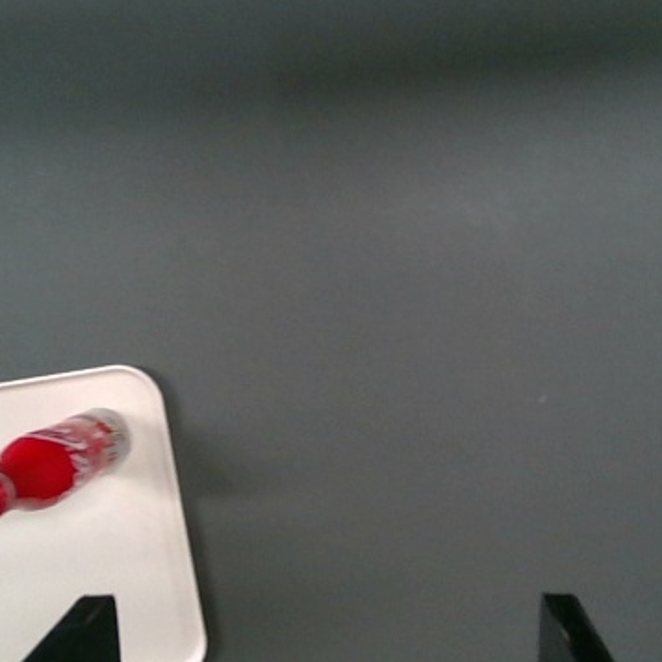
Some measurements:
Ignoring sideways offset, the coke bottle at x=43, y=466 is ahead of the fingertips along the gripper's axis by 30.0 cm.
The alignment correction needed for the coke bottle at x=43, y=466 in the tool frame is 20.1 cm left and 5.3 cm down.
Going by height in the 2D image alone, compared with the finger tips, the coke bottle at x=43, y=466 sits higher.
